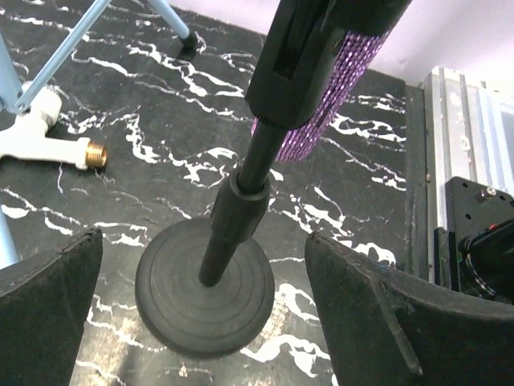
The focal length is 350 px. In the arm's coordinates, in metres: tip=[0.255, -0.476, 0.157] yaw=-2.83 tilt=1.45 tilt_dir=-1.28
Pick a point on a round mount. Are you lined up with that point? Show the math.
Round mount: pixel (206, 321)
Spot straight below the gripper: (181, 311)
Error right in the picture ≈ 0.017 m
Error up in the picture ≈ -0.006 m
Picture right, in the arm's axes = (cos(yaw), sin(yaw)) = (cos(-2.83), sin(-2.83)) = (-0.952, -0.307)
Picture up, in the arm's axes = (-sin(yaw), cos(yaw)) = (0.307, -0.952)
Move = error right * picture right + error up * picture up = 0.017 * (-0.952, -0.307) + (-0.006) * (0.307, -0.952) = (-0.018, 0.000) m
Goal = tip + move = (0.255, -0.476) + (-0.018, 0.000) = (0.237, -0.476) m
Distance to move = sqrt((-0.018)^2 + 0.000^2) = 0.018 m
Lined up (within 0.02 m)? 0.018 < 0.02, so yes
